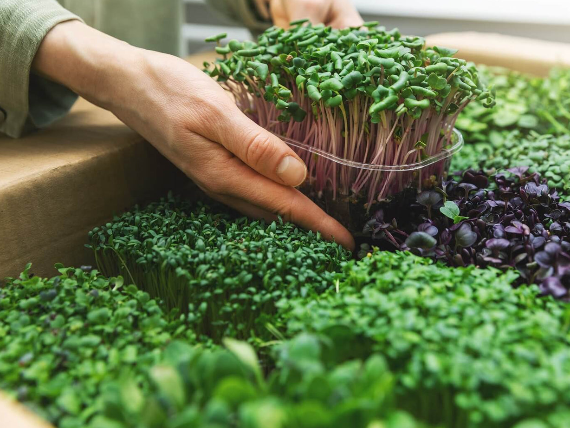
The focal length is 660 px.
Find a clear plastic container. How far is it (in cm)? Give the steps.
Position in the image: (362, 146)
Endpoints: (224, 87), (443, 175)
Size in the image = √((443 − 224)² + (175 − 87)²) = 236 px
Real size ≈ 12.0 cm
Depth = focal length × real size ÷ size in the image = 660 × 12.0 ÷ 236 = 33.6 cm
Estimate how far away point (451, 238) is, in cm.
30.4
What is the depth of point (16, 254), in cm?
30.5
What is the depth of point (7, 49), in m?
0.32
